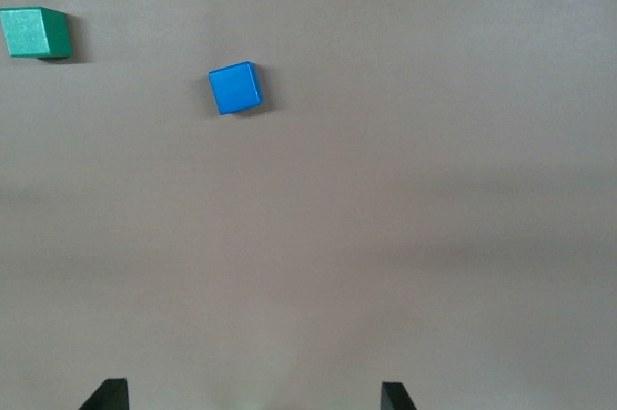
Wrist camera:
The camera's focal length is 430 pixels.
Exceeds 0.081 metres in width: the blue block near <235, 89>?
=> nope
Say the depth of the green block near <37, 31>.
=> Looks like 0.47 metres.
Give me the range from the camera to the blue block near <235, 89>.
=> Estimated at 0.49 metres.
